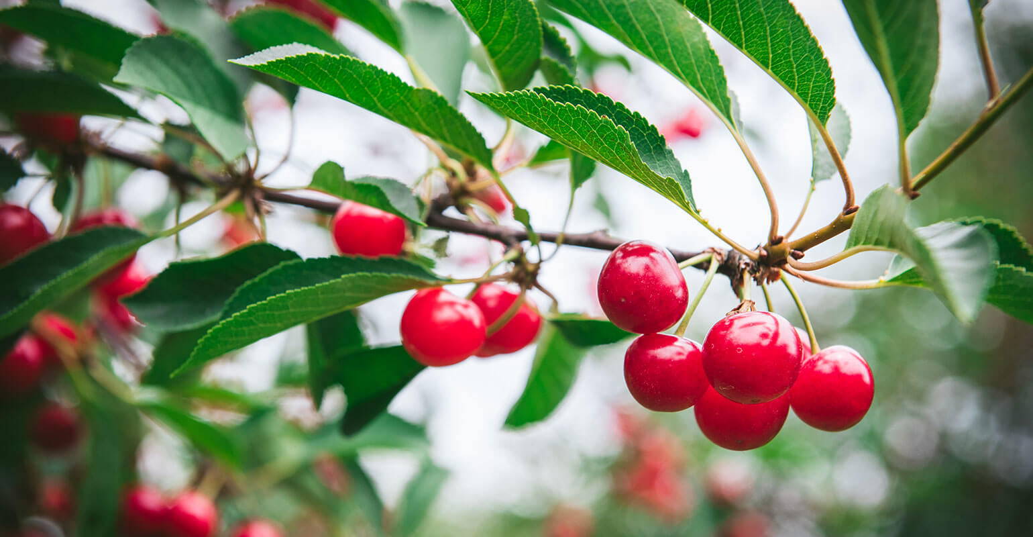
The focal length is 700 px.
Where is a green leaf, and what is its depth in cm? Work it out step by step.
Position in the image: (305, 298)
Edges: (177, 372), (416, 265)
Size in the image = √((416 − 177)² + (372 − 265)²) = 262 px
Actual size ≈ 5.7 cm
Depth = focal length × actual size ÷ size in the image = 700 × 5.7 ÷ 262 = 15.2 cm
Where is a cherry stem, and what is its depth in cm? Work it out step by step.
Position in the image: (697, 297)
Edges: (678, 336), (716, 260)
Size in the image = √((716 − 678)² + (336 − 260)²) = 85 px
Actual size ≈ 1.9 cm
Depth = focal length × actual size ÷ size in the image = 700 × 1.9 ÷ 85 = 15.6 cm
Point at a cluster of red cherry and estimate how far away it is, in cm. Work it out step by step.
Position in the image: (724, 359)
Edges: (598, 290), (854, 423)
Size in the image = √((854 − 598)² + (423 − 290)²) = 288 px
Actual size ≈ 6.0 cm
Depth = focal length × actual size ÷ size in the image = 700 × 6.0 ÷ 288 = 14.6 cm
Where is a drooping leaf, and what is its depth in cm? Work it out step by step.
Position in the image: (374, 94)
Edges: (237, 59), (490, 150)
Size in the image = √((490 − 237)² + (150 − 59)²) = 269 px
Actual size ≈ 5.5 cm
Depth = focal length × actual size ÷ size in the image = 700 × 5.5 ÷ 269 = 14.3 cm
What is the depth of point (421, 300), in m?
0.175
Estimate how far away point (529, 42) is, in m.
0.164
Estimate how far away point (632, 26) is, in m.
0.145
